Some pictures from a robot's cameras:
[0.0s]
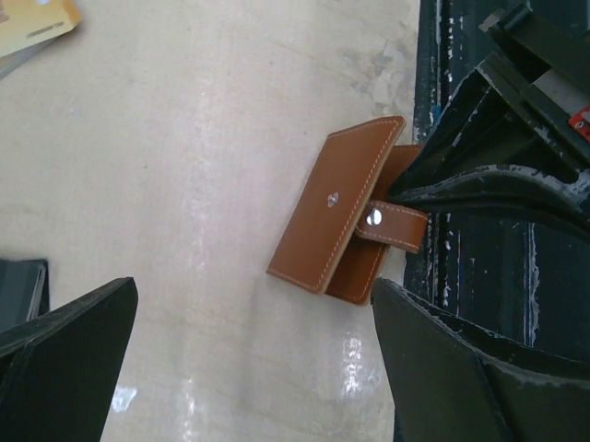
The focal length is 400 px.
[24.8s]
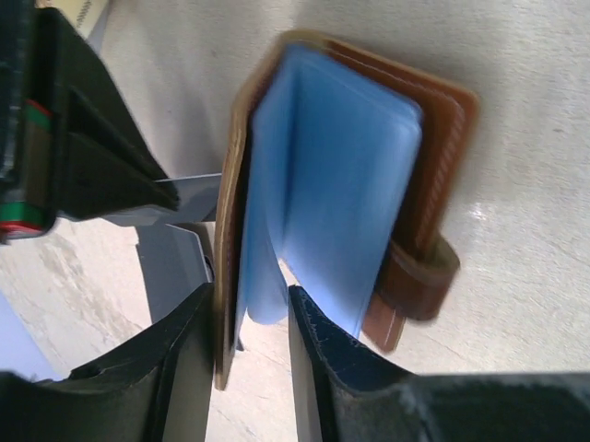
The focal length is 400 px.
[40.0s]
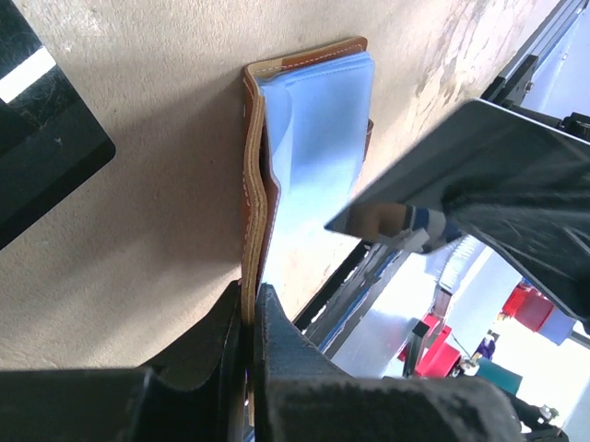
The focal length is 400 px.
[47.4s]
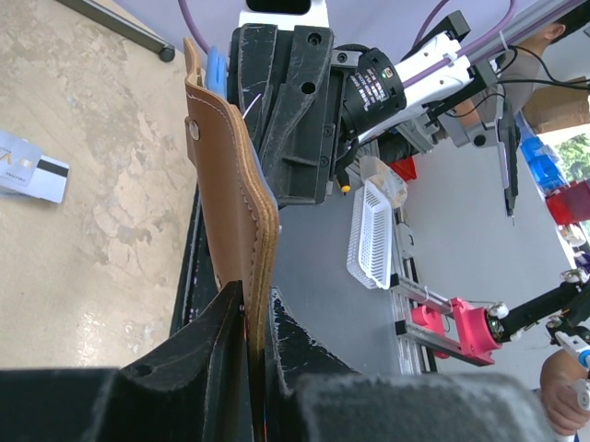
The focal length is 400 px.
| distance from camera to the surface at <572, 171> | 2680 millimeters. |
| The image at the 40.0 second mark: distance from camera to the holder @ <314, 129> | 166 millimeters. |
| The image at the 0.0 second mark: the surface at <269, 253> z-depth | 268 millimeters. |
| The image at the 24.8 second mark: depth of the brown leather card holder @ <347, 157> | 121 millimeters. |
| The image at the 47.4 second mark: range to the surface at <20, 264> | 389 millimeters. |
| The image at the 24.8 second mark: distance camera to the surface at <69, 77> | 100 millimeters. |
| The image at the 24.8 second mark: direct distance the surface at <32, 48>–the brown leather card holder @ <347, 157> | 85 millimeters. |
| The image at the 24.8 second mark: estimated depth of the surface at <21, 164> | 82 millimeters. |
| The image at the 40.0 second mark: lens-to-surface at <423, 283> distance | 678 millimeters. |
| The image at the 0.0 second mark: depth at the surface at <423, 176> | 210 millimeters. |
